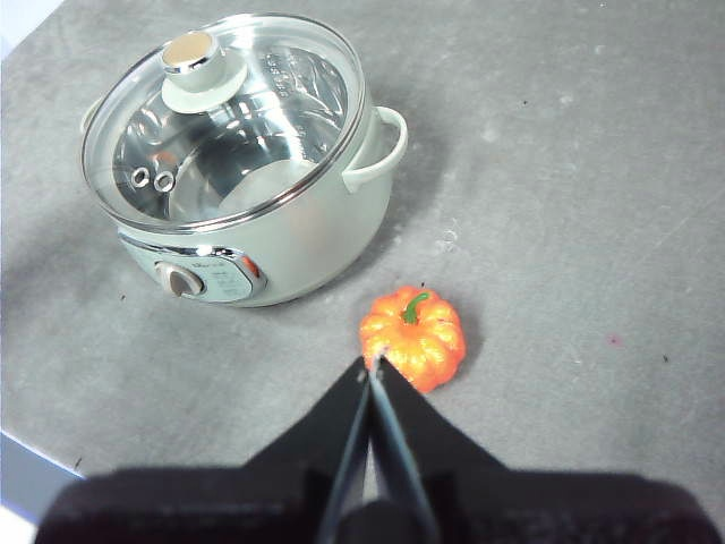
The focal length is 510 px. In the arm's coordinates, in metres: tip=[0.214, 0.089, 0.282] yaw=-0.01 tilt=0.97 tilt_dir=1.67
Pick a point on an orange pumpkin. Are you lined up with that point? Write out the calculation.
Orange pumpkin: pixel (411, 328)
Where the gripper would land if lowered vertically: (427, 525)
Error right in the picture ≈ -0.001 m
Error up in the picture ≈ 0.124 m
Picture right, in the arm's axes = (cos(yaw), sin(yaw)) = (cos(-0.01), sin(-0.01)) = (1.000, -0.010)
Picture up, in the arm's axes = (-sin(yaw), cos(yaw)) = (0.010, 1.000)
Move = error right · picture right + error up · picture up = -0.001 · (1.000, -0.010) + 0.124 · (0.010, 1.000) = (0.000, 0.124) m
Goal = tip + move = (0.214, 0.089) + (0.000, 0.124) = (0.214, 0.213) m
Length of the move = √(0.000² + 0.124²) = 0.124 m
Lined up (within 0.02 m)? 0.124 ≥ 0.02, so no
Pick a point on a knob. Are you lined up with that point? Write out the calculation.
Knob: pixel (177, 280)
Where the gripper would land if lowered vertically: (427, 525)
Error right in the picture ≈ -0.180 m
Error up in the picture ≈ 0.161 m
Picture right, in the arm's axes = (cos(yaw), sin(yaw)) = (cos(-0.01), sin(-0.01)) = (1.000, -0.010)
Picture up, in the arm's axes = (-sin(yaw), cos(yaw)) = (0.010, 1.000)
Move = error right · picture right + error up · picture up = -0.180 · (1.000, -0.010) + 0.161 · (0.010, 1.000) = (-0.178, 0.163) m
Goal = tip + move = (0.214, 0.089) + (-0.178, 0.163) = (0.036, 0.252) m
Length of the move = √((-0.178)² + 0.163²) = 0.241 m
Lined up (within 0.02 m)? 0.241 ≥ 0.02, so no
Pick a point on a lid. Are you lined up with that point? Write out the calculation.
Lid: pixel (185, 125)
Where the gripper would land if lowered vertically: (427, 525)
Error right in the picture ≈ -0.212 m
Error up in the picture ≈ 0.344 m
Picture right, in the arm's axes = (cos(yaw), sin(yaw)) = (cos(-0.01), sin(-0.01)) = (1.000, -0.010)
Picture up, in the arm's axes = (-sin(yaw), cos(yaw)) = (0.010, 1.000)
Move = error right · picture right + error up · picture up = -0.212 · (1.000, -0.010) + 0.344 · (0.010, 1.000) = (-0.209, 0.346) m
Goal = tip + move = (0.214, 0.089) + (-0.209, 0.346) = (0.005, 0.435) m
Length of the move = √((-0.209)² + 0.346²) = 0.404 m
Lined up (within 0.02 m)? 0.404 ≥ 0.02, so no
